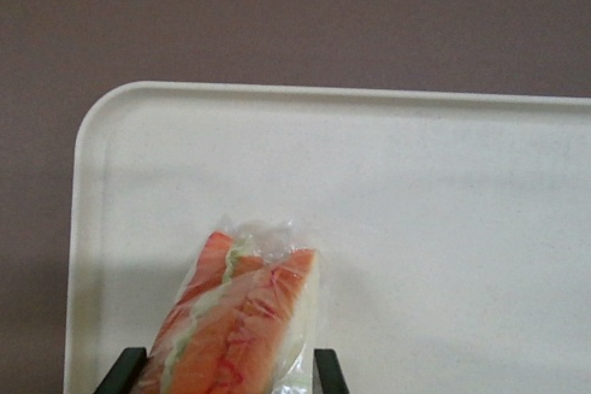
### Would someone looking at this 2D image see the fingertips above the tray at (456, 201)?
nope

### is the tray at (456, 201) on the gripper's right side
yep

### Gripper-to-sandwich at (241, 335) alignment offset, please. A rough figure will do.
right 0 cm / up 2 cm

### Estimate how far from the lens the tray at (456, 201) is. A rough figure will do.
22 cm

